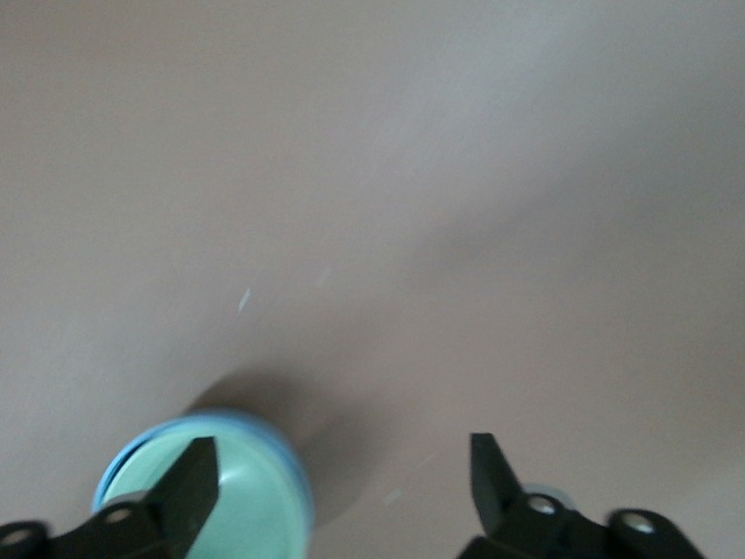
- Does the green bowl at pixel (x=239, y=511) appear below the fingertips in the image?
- Yes.
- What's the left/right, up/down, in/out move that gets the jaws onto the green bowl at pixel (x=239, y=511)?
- 8.1 cm to the left, then 11.3 cm down, then 12.9 cm forward.
